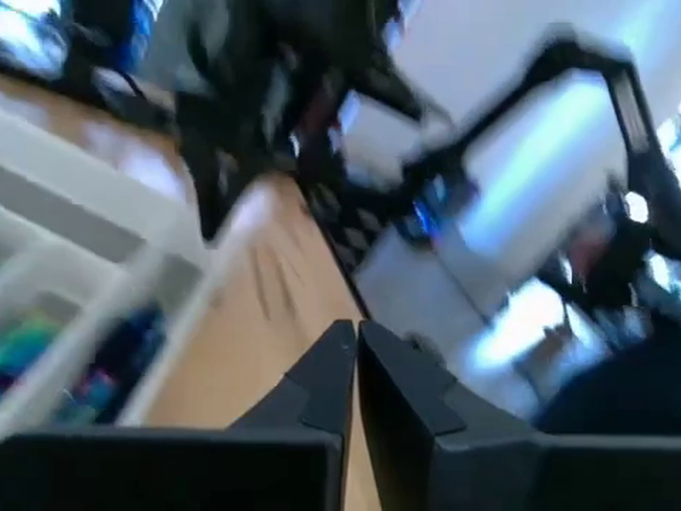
For my depth test, please say which of the spot at <195, 266> and the spot at <579, 193> is the farther object.
=> The spot at <579, 193>.
How far is the spot at <602, 138> to the spot at <195, 266>?
=> 289.0 cm.
Is the spot at <361, 464> less than 82 cm away from where the picture was taken? Yes or no?
=> Yes.
which one is more distant the spot at <454, 386> or the spot at <602, 138>
=> The spot at <602, 138>.
